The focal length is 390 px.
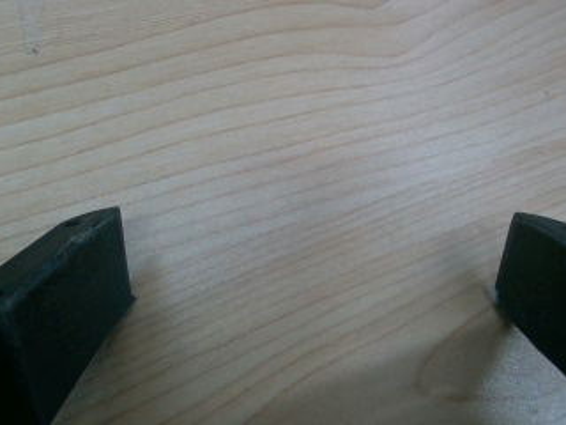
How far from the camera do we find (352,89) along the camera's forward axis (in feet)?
0.419

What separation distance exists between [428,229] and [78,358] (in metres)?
0.090

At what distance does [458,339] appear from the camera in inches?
3.77

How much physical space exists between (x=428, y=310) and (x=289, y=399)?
0.136 feet

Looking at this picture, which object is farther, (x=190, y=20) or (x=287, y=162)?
(x=190, y=20)

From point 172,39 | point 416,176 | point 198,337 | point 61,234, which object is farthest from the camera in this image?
point 172,39

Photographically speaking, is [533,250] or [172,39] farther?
[172,39]

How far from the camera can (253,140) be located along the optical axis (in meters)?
0.119

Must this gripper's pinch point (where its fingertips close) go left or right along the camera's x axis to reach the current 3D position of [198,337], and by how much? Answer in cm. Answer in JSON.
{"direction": "left", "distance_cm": 2.8}

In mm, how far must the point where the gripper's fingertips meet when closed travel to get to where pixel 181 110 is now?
58

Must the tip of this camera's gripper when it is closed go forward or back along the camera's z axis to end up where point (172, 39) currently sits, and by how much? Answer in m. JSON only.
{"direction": "forward", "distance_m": 0.022}

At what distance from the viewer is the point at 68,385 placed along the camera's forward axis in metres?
0.067

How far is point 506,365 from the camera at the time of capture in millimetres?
93

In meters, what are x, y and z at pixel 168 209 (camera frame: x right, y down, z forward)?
(-0.032, -0.001, 0.109)

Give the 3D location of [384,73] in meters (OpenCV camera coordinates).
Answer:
(0.035, -0.047, 0.131)

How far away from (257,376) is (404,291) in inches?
1.69

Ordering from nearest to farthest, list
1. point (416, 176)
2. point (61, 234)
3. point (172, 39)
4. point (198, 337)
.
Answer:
point (61, 234) < point (198, 337) < point (416, 176) < point (172, 39)

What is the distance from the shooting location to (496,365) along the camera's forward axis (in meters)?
0.093

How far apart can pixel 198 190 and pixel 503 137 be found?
0.096m

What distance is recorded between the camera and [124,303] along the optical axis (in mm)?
92

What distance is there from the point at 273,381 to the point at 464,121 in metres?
0.098

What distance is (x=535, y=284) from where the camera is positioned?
7.8cm

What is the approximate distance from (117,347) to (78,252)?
0.036 meters

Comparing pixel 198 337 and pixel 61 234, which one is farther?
pixel 198 337

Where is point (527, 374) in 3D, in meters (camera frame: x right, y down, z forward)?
(0.059, 0.039, 0.093)

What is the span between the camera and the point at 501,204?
112mm

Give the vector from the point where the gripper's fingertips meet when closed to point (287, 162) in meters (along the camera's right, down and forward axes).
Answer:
(-0.006, -0.023, 0.002)
